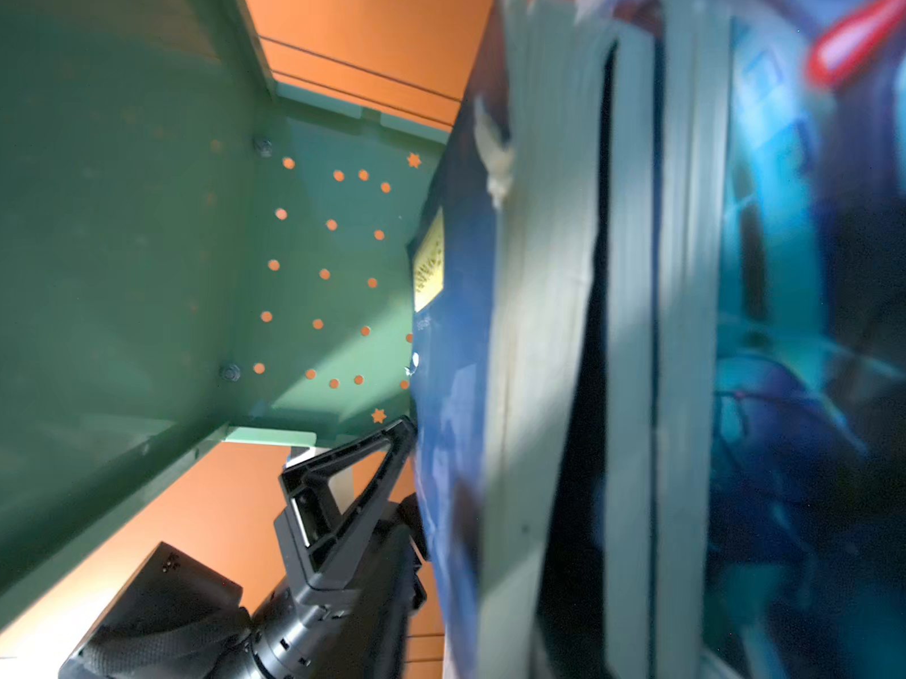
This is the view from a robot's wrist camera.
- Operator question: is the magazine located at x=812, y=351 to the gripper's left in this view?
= no
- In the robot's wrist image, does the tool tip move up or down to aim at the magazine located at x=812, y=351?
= up
